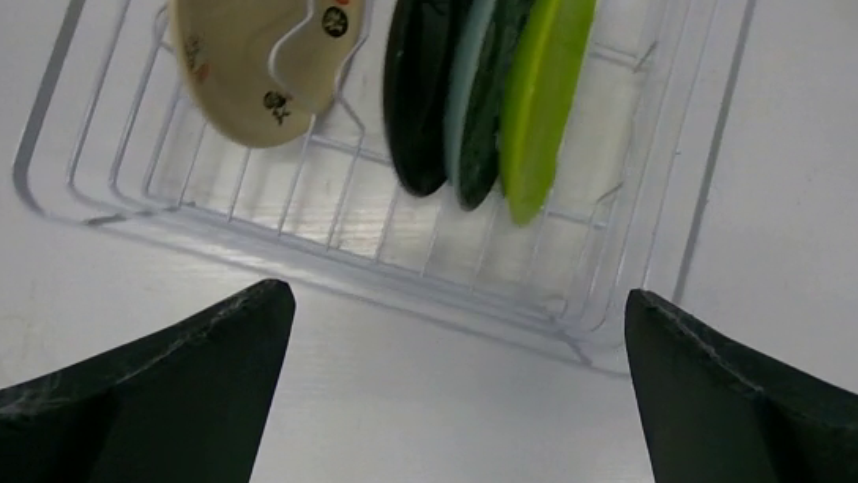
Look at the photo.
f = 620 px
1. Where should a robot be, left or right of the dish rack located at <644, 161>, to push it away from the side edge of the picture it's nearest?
right
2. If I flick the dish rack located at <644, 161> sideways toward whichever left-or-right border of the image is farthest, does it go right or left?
left
